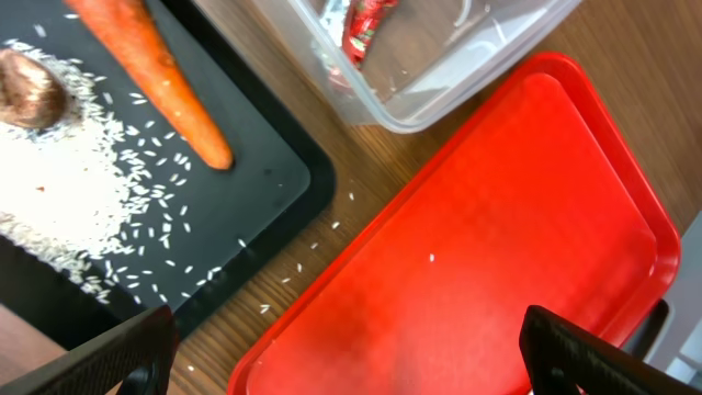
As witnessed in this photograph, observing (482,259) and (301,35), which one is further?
(482,259)

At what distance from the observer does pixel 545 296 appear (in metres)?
0.35

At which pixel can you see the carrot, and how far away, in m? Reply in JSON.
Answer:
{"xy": [165, 76], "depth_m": 0.207}

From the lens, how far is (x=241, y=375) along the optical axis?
0.854 feet

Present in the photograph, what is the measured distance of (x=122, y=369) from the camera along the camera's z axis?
74mm

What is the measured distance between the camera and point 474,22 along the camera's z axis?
0.29 m

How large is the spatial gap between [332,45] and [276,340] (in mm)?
215

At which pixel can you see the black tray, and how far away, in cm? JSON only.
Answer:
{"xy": [263, 188], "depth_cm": 25.6}

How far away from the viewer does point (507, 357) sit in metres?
0.34

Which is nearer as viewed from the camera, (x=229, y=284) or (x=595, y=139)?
(x=229, y=284)

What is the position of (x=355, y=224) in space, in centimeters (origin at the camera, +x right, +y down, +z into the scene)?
(0.3, 2.1, 28.2)

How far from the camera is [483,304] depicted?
32.6 cm

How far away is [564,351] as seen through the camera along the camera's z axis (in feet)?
0.25

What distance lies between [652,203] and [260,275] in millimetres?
391

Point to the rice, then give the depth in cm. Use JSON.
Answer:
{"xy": [66, 188], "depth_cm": 22.0}

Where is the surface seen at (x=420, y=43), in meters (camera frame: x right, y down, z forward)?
(0.054, -0.122, 0.279)

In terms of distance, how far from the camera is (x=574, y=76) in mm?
314

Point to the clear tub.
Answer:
[440,104]

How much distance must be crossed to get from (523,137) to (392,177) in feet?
0.43

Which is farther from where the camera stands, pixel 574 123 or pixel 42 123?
pixel 574 123

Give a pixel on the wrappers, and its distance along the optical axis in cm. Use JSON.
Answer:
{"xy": [368, 26], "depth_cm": 25.3}

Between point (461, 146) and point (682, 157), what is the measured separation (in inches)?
11.07
